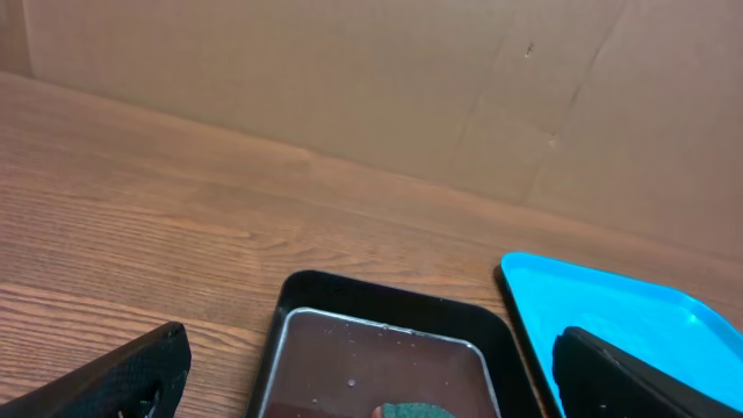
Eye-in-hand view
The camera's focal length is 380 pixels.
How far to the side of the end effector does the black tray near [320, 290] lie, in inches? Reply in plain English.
Seen from the wrist camera, the black tray near [320, 290] is offset from the fingertips by 1.7 in left.
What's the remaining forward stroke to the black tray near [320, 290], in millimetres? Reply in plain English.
Ignoring sideways offset, the black tray near [320, 290] is ahead of the fingertips along the tool axis by 179 mm.
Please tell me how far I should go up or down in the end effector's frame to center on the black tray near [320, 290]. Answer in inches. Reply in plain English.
The gripper's vertical error to the black tray near [320, 290], expressed in its own frame, is 4.9 in down.
